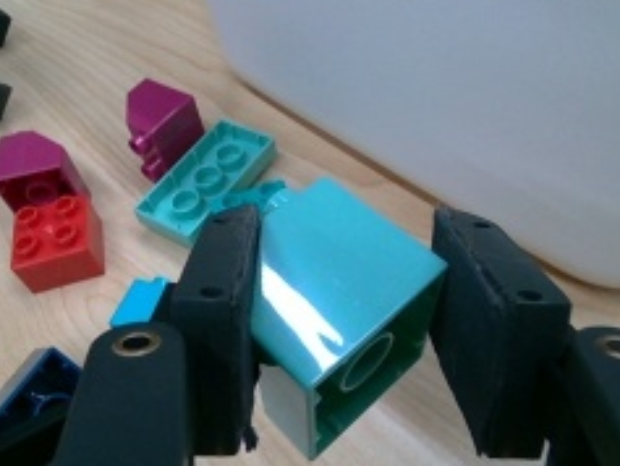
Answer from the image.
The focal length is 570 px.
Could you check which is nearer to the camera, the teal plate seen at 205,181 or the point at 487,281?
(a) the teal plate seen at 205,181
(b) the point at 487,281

(b)

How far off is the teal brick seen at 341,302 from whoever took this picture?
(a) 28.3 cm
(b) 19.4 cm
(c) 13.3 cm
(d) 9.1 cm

(d)

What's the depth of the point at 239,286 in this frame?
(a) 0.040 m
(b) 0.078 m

(b)

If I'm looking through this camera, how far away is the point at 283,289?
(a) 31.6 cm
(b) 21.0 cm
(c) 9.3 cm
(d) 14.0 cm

(c)

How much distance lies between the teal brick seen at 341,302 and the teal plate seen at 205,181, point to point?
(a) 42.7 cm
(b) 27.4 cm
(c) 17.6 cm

(c)

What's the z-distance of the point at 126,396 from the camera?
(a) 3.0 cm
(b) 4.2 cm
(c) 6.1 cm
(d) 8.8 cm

(c)

